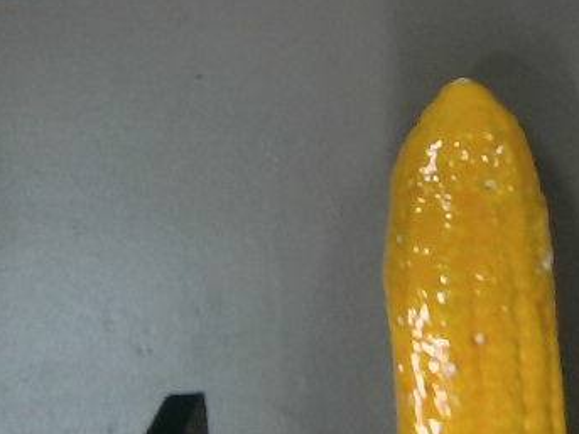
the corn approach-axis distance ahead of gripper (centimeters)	1.6
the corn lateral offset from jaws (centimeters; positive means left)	-0.9
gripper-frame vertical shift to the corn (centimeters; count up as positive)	2.7
